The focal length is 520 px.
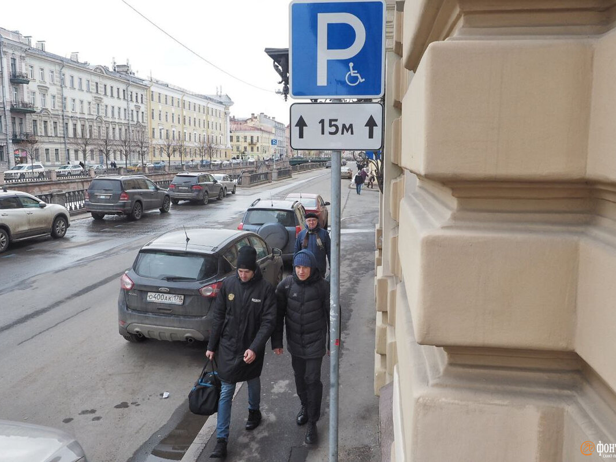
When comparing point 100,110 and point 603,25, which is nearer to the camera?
point 603,25

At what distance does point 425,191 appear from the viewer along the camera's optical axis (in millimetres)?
2293

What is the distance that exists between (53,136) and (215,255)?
231 feet

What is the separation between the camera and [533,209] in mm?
1563

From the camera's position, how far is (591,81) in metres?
1.36

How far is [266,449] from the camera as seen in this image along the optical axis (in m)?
4.78

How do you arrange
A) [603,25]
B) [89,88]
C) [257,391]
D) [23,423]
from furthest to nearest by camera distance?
1. [89,88]
2. [257,391]
3. [23,423]
4. [603,25]

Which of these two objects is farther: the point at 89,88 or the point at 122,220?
the point at 89,88

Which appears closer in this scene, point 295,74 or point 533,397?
point 533,397

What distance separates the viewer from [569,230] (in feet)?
4.83

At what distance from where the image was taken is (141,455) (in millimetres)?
4877

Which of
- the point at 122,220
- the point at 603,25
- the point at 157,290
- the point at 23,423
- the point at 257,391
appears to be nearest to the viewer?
the point at 603,25

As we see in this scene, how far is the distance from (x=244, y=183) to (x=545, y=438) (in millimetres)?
45388

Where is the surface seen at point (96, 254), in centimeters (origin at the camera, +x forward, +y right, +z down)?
(1451, -588, 67)

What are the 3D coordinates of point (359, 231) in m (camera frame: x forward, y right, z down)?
(18.83, 1.89, 0.01)

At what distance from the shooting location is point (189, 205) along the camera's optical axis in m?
30.5

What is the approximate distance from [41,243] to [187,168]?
50.1 metres

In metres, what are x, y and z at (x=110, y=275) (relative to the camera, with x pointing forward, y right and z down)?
(11.98, -4.54, 1.02)

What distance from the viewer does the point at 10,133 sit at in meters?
60.9

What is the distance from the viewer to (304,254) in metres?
4.80

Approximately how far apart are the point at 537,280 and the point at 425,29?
991mm

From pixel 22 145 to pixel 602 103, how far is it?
7099 centimetres

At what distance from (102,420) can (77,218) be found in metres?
19.1
